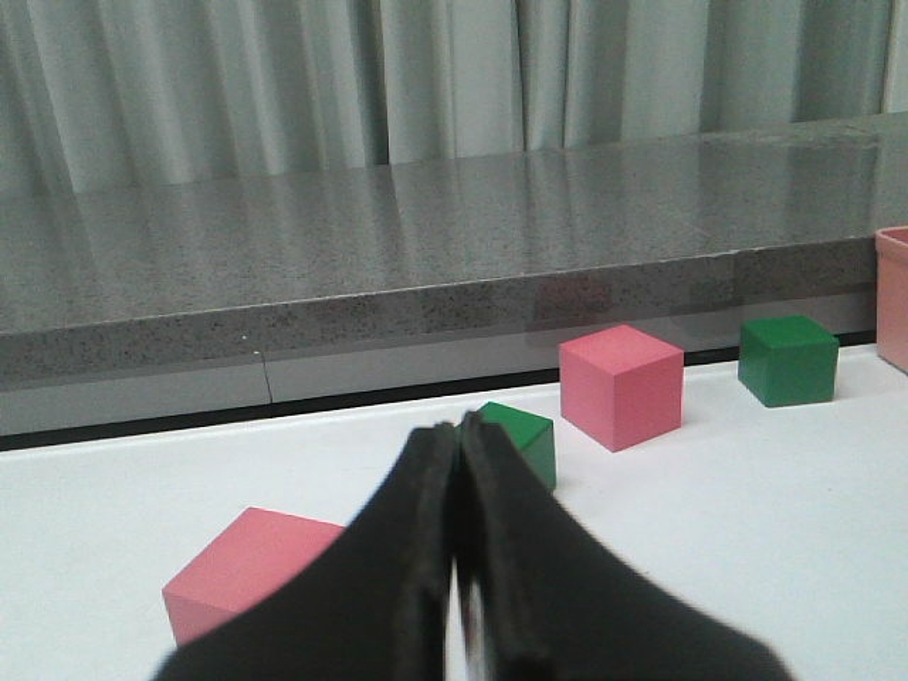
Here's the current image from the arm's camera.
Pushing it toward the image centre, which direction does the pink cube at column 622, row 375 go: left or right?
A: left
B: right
A
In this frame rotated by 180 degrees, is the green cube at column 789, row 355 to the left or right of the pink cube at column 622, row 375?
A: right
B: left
B
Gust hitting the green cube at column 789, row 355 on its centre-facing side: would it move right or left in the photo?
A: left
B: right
B
